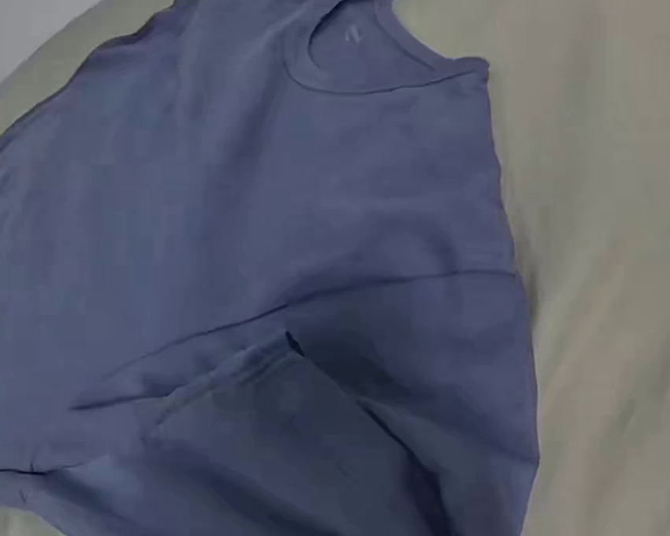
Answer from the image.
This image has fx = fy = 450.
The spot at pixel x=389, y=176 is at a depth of 20 centimetres.
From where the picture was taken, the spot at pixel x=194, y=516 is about 14 centimetres away.
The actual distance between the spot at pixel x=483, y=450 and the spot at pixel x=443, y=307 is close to 5 centimetres.
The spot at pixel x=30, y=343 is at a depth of 23 centimetres.
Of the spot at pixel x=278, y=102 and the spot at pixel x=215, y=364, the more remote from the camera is the spot at pixel x=278, y=102.
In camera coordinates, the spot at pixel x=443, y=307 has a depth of 16 centimetres.
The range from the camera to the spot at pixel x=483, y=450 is 12 centimetres.
